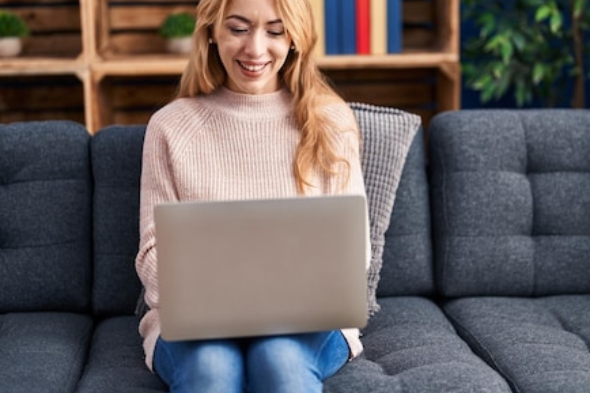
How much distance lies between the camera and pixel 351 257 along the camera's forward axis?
1.37 meters

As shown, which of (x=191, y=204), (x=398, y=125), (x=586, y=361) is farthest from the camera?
(x=398, y=125)

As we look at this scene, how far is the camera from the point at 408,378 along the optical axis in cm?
156

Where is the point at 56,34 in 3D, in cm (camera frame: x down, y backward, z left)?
(-55, -325, 81)

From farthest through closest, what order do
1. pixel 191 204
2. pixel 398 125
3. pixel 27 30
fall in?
pixel 27 30, pixel 398 125, pixel 191 204

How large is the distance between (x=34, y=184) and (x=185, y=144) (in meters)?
0.39

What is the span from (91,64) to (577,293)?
1.63m

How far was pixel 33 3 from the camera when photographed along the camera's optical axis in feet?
10.6

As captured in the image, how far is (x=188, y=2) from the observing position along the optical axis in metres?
3.24

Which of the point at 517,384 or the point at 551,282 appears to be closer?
the point at 517,384

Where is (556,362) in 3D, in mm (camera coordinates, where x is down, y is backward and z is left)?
(276, -1597, -436)

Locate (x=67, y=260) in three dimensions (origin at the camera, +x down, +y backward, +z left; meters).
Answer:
(0.13, -1.93, 0.45)

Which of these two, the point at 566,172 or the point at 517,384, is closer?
the point at 517,384

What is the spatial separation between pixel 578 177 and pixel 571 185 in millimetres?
25

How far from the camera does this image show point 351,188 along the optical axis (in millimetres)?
1719

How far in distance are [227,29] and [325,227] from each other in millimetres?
536

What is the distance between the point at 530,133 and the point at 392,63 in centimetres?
100

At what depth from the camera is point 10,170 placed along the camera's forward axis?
1964 millimetres

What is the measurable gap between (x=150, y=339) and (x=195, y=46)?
1.79 feet

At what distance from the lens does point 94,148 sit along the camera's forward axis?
1962 mm

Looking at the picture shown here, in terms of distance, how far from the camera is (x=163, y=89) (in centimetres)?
336

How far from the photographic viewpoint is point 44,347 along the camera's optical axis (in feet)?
5.69

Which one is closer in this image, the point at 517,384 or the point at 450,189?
the point at 517,384
